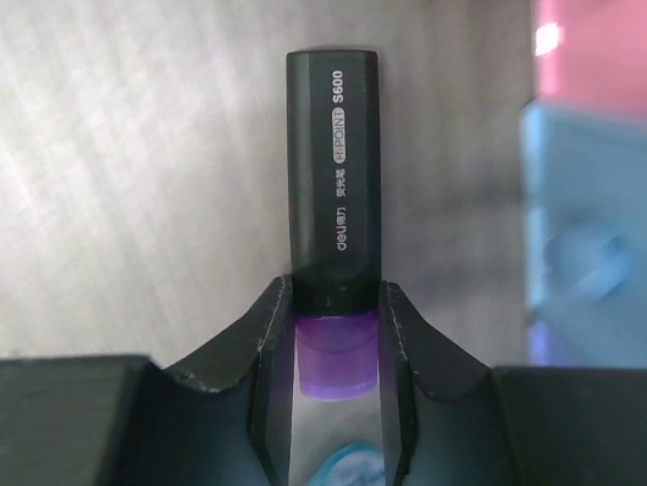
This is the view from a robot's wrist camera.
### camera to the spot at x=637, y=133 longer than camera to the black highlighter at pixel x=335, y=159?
no

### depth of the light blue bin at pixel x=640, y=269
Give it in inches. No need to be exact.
From the lens, the light blue bin at pixel x=640, y=269 is about 4 in away.

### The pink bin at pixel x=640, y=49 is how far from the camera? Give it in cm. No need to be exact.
The pink bin at pixel x=640, y=49 is at a depth of 9 cm.

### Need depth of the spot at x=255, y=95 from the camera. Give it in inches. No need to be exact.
The spot at x=255, y=95 is at a depth of 5 in.

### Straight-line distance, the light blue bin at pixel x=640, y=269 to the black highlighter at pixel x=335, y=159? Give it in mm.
Straight-line distance, the light blue bin at pixel x=640, y=269 to the black highlighter at pixel x=335, y=159: 78 mm.

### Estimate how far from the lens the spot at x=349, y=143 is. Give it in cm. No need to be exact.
From the viewpoint of this photo, the spot at x=349, y=143 is 13 cm away.

